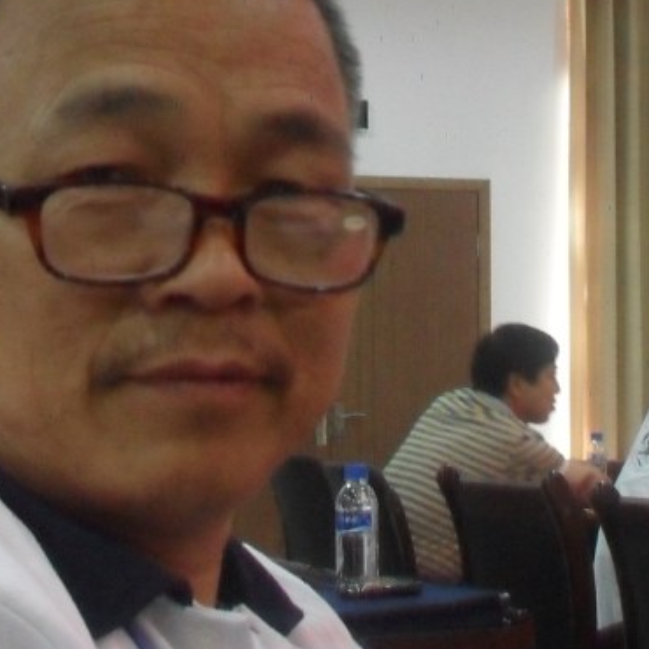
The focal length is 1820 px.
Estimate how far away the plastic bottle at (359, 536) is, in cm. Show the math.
Opposite edges: (354, 462), (356, 594)
True size ≈ 18.7 cm
Apparent size = √((356 - 354)² + (594 - 462)²) = 132 px
Distance = focal length × true size / apparent size = 1820 × 18.7 / 132 = 257.8 cm
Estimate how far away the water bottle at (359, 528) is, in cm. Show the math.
Opposite edges: (354, 462), (357, 594)
True size ≈ 18.6 cm
Apparent size = √((357 - 354)² + (594 - 462)²) = 132 px
Distance = focal length × true size / apparent size = 1820 × 18.6 / 132 = 256.5 cm
